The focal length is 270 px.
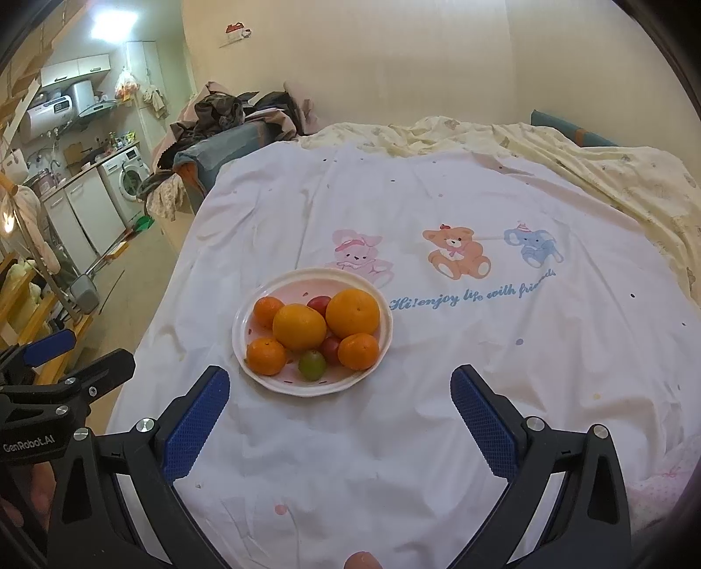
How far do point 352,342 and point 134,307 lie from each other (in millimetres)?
1481

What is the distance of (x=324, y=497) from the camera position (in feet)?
0.606

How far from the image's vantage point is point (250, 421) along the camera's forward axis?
0.250m

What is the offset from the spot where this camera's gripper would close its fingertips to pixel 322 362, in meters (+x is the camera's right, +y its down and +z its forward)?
(-0.020, 0.040, 0.157)

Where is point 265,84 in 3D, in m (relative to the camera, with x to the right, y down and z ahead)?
(-0.452, -1.257, 1.235)

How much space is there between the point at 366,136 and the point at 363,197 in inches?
20.07

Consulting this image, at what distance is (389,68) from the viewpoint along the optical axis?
119.4 centimetres

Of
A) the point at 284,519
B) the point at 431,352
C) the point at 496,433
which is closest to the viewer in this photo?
the point at 496,433

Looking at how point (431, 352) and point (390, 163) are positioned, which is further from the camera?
point (390, 163)

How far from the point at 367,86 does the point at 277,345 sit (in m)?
1.638

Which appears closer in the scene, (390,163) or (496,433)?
(496,433)

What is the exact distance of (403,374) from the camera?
276 mm

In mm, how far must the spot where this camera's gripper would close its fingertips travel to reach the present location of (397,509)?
154

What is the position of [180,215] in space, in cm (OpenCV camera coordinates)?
(-57.7, -27.6, 82.7)

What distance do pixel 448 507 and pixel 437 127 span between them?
123.7 cm

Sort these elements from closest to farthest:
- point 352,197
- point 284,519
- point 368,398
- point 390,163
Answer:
point 284,519, point 368,398, point 352,197, point 390,163

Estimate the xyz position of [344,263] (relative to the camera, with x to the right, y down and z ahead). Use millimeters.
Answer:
(7, -45, 435)

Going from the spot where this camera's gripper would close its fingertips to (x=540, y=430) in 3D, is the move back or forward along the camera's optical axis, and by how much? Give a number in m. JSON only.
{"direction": "back", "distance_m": 0.072}

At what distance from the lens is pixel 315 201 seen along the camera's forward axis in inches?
21.42

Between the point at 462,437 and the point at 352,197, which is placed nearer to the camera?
the point at 462,437

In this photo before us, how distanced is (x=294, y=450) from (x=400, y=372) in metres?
0.139

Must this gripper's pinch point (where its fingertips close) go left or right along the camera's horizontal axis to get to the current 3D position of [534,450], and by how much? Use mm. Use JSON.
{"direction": "right", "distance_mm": 52}

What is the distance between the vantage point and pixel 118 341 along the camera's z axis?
1.017 metres

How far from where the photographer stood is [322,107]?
4.363ft

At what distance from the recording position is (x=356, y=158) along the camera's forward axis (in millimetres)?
740

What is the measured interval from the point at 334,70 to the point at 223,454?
1.775 meters

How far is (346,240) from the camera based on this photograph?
0.479 metres
